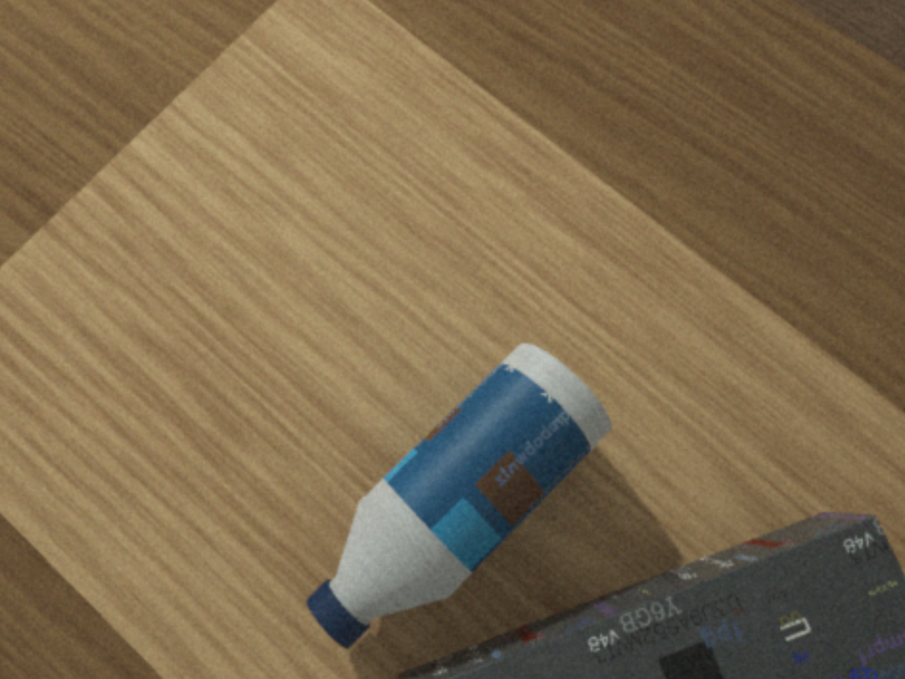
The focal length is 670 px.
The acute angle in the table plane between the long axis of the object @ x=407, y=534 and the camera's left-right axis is 45°.
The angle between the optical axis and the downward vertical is 13°.
